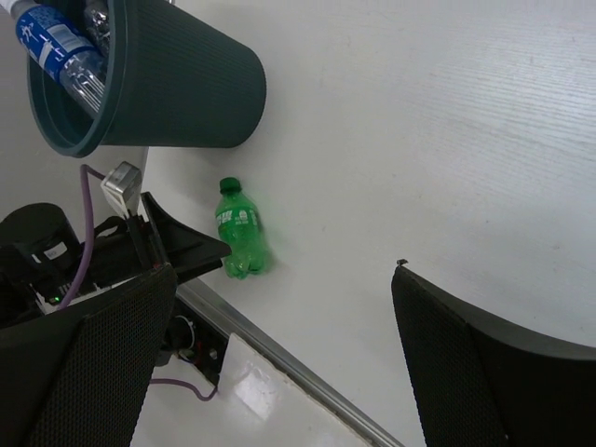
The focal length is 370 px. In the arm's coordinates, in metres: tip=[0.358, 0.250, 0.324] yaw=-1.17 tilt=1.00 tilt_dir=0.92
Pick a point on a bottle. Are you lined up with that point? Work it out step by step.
Bottle: pixel (237, 214)
Where the gripper would land if lowered vertically: (466, 231)
Offset right in the picture ~ -0.312 m
Offset up in the picture ~ 0.012 m
Picture right, in the arm's axes = (cos(yaw), sin(yaw)) = (cos(-1.17), sin(-1.17)) = (0.390, -0.921)
Picture up, in the arm's axes = (-sin(yaw), cos(yaw)) = (0.921, 0.390)
Move = offset right * picture right + offset up * picture up = -0.312 * (0.390, -0.921) + 0.012 * (0.921, 0.390) = (-0.111, 0.292) m
Target = tip + move = (0.358, 0.250) + (-0.111, 0.292) = (0.247, 0.542) m
Distance to move = sqrt((-0.111)**2 + 0.292**2) = 0.312 m
Lined up (within 0.02 m)? 0.312 >= 0.02, so no
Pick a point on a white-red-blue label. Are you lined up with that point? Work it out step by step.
White-red-blue label: pixel (47, 33)
Where the gripper would land if lowered vertically: (466, 231)
Offset right in the picture ~ -0.384 m
Offset up in the picture ~ 0.216 m
Picture right, in the arm's axes = (cos(yaw), sin(yaw)) = (cos(-1.17), sin(-1.17)) = (0.390, -0.921)
Picture up, in the arm's axes = (-sin(yaw), cos(yaw)) = (0.921, 0.390)
Move = offset right * picture right + offset up * picture up = -0.384 * (0.390, -0.921) + 0.216 * (0.921, 0.390) = (0.049, 0.438) m
Target = tip + move = (0.358, 0.250) + (0.049, 0.438) = (0.407, 0.688) m
Distance to move = sqrt(0.049**2 + 0.438**2) = 0.441 m
Lined up (within 0.02 m)? 0.441 >= 0.02, so no
